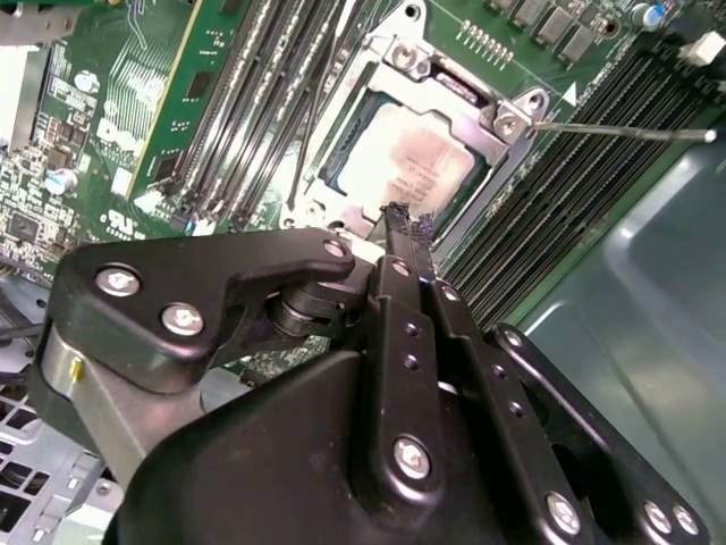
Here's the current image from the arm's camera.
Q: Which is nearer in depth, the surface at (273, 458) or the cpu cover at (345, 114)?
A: the surface at (273, 458)
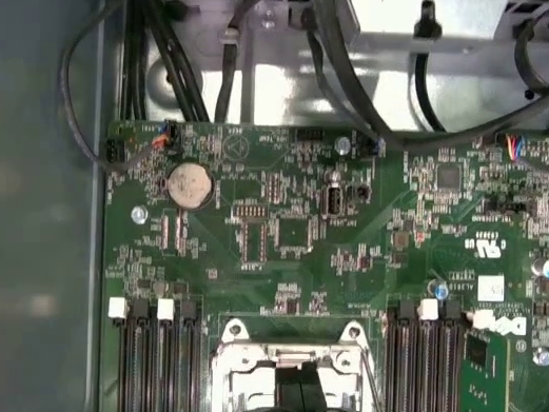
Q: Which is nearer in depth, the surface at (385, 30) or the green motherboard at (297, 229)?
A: the surface at (385, 30)
